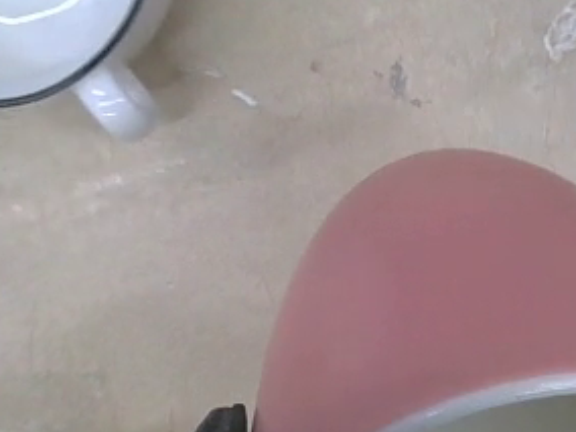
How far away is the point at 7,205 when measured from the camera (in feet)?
1.046

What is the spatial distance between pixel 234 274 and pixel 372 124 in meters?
0.073

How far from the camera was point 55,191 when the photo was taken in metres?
0.317

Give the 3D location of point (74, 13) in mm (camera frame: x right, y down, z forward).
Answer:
(-71, -67, 298)

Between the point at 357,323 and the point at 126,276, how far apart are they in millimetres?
211

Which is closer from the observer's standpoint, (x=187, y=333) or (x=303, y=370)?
(x=303, y=370)

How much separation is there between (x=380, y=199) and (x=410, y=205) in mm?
11

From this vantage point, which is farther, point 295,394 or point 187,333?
point 187,333

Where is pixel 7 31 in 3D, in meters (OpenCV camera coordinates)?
(-0.093, -0.061, 0.299)

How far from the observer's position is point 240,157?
1.026 ft

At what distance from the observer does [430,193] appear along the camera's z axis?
5.89 inches

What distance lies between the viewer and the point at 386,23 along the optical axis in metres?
0.303

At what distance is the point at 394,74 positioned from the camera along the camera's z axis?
0.306 meters

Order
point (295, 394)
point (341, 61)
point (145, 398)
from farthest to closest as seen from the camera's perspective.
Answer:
point (145, 398) > point (341, 61) > point (295, 394)

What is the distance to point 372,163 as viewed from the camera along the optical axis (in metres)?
0.311

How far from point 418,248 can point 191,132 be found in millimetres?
190

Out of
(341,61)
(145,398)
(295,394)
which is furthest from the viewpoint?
(145,398)

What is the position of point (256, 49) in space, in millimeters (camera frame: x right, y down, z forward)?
(-10, -57, 306)

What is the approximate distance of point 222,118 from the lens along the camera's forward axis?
31.1 centimetres

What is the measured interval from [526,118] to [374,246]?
0.600 feet

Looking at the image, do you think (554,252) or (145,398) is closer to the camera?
(554,252)

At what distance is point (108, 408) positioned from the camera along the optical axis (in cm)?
33.1
